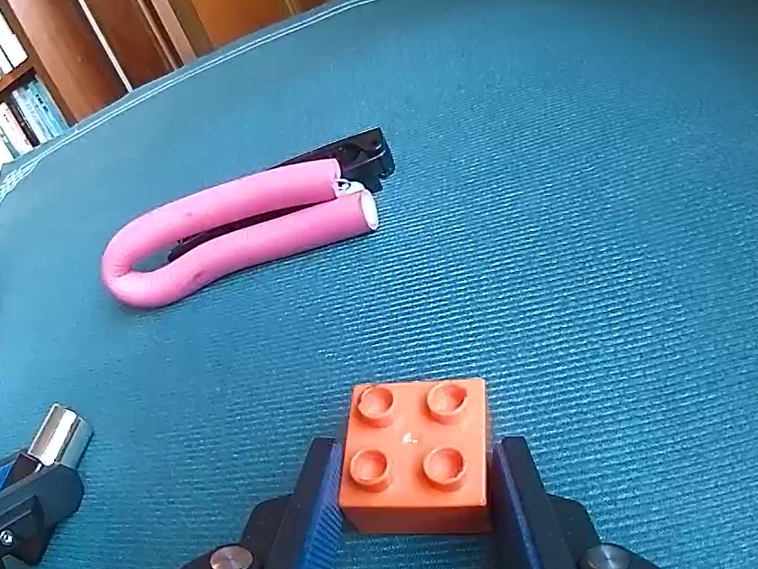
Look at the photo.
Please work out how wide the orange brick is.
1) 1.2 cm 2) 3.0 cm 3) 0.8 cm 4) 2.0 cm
2)
